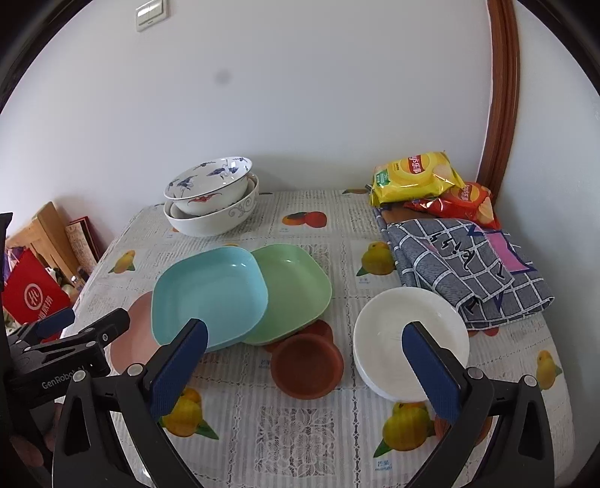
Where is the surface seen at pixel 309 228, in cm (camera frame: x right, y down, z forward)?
(0.8, -5.0, 41.1)

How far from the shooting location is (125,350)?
23.0cm

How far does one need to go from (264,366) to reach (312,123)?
1.490 feet

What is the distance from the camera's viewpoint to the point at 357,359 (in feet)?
0.60

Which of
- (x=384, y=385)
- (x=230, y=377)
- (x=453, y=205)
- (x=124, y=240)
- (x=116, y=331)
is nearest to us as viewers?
(x=116, y=331)

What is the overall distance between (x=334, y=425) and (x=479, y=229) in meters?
0.36

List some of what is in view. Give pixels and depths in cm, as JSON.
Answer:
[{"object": "white bowl", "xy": [396, 330], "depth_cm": 23.5}, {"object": "brown saucer", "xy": [307, 366], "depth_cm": 22.0}, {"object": "blue plate", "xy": [209, 296], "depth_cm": 27.1}, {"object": "folded checked cloth", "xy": [468, 263], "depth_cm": 28.5}]

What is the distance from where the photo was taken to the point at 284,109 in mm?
411

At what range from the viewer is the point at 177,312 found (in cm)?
25.1

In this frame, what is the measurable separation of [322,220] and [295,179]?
0.501 ft

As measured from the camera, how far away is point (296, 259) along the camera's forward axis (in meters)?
0.34

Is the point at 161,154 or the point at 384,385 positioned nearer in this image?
the point at 384,385

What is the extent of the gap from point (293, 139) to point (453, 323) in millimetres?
450

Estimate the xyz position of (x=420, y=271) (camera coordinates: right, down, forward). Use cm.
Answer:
(14.3, 2.0, 26.2)

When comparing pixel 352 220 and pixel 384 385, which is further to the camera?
pixel 352 220

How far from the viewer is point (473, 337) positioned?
23.2cm

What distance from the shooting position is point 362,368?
0.17 metres

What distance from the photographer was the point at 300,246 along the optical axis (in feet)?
1.22
